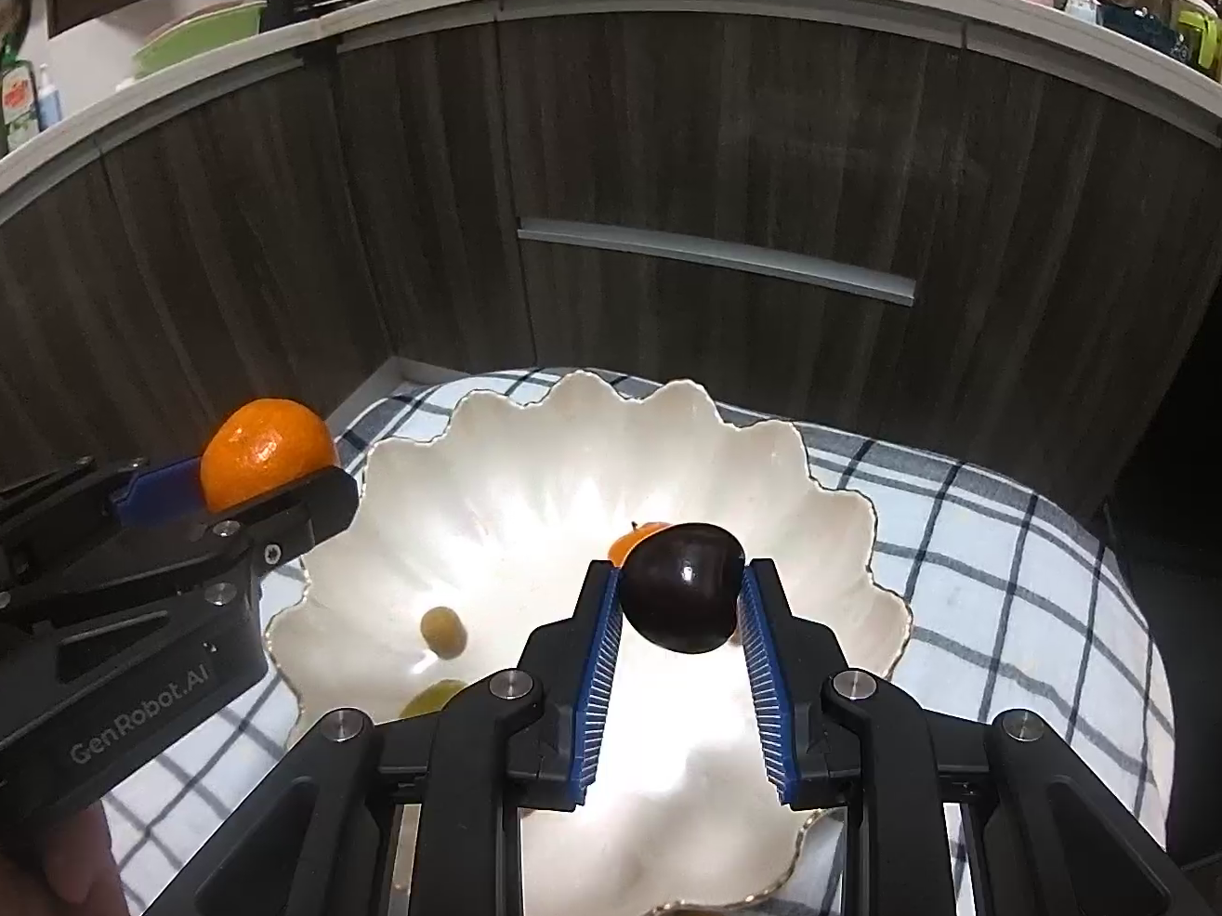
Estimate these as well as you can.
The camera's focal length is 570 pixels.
**Question:** How far is the dark plum from where the picture was taken? A rough figure will do.
**Answer:** 11 centimeters.

**Question:** which one is more distant the small brownish-yellow fruit at (441, 631) or the bowl at (488, 521)
**Answer:** The bowl.

